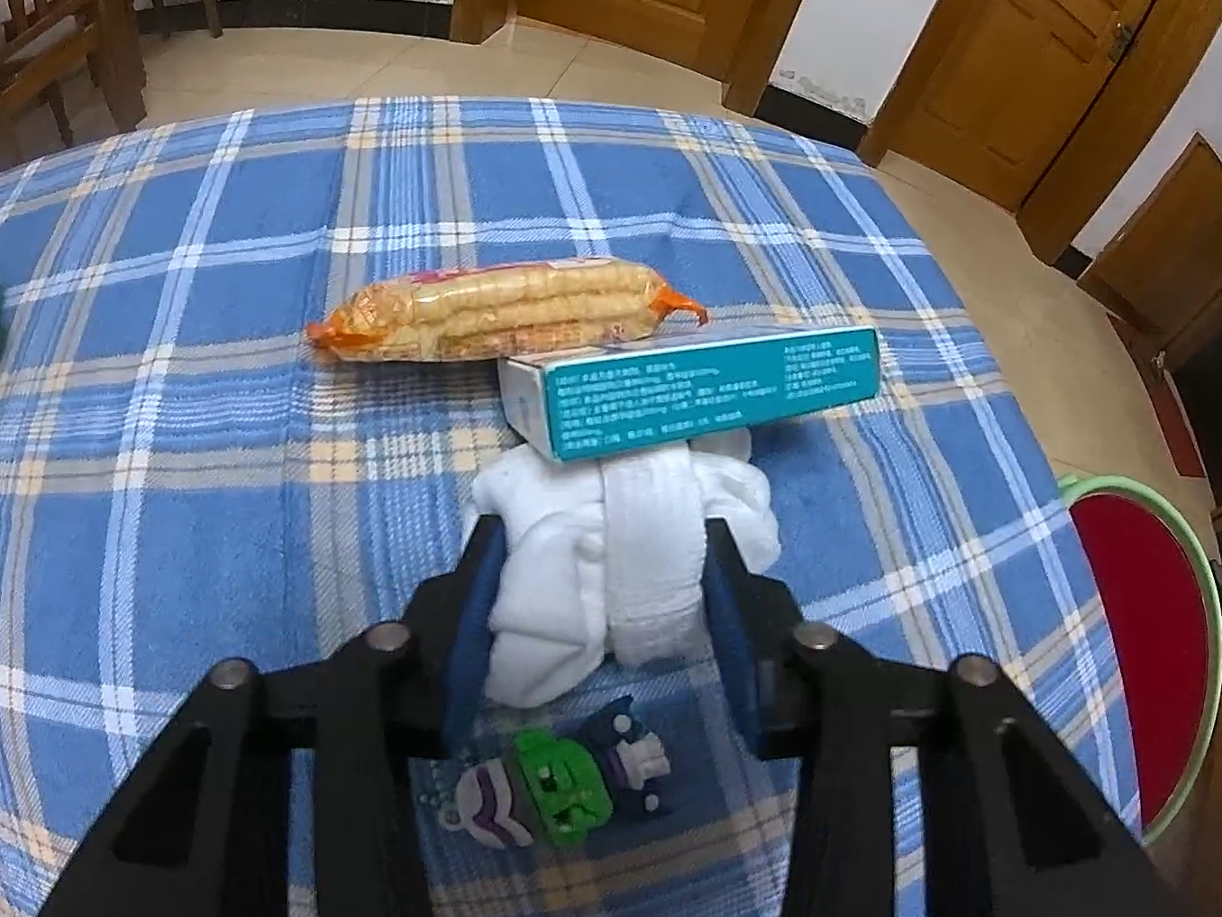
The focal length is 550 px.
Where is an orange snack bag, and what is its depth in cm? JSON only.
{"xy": [492, 312], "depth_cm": 12.7}
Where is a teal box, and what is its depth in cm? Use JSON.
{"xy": [593, 401], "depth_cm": 10.6}
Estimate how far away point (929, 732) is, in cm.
6.2
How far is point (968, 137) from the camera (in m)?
1.570
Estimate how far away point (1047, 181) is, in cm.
156.2
